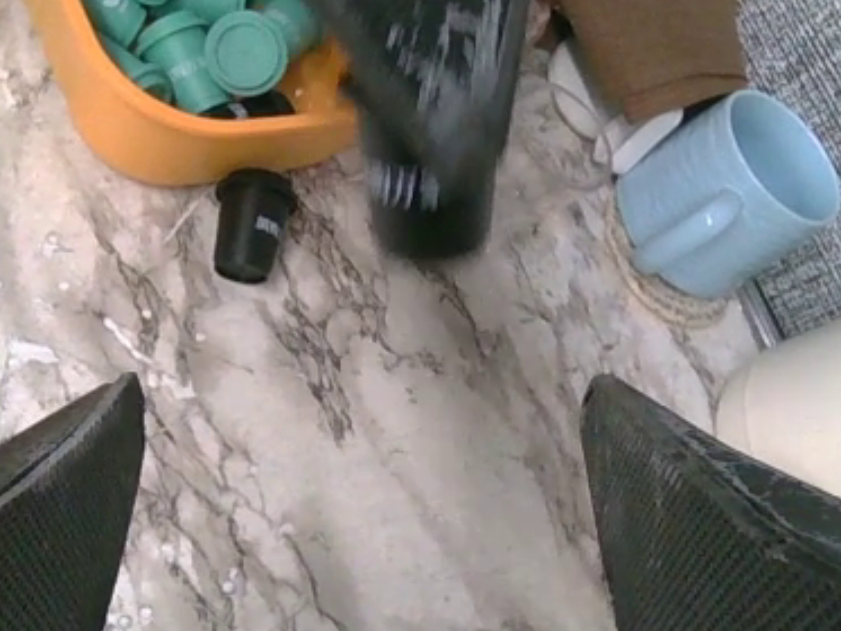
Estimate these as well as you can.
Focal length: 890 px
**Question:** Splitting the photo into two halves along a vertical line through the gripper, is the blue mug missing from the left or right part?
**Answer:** left

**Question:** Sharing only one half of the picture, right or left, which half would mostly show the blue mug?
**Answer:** right

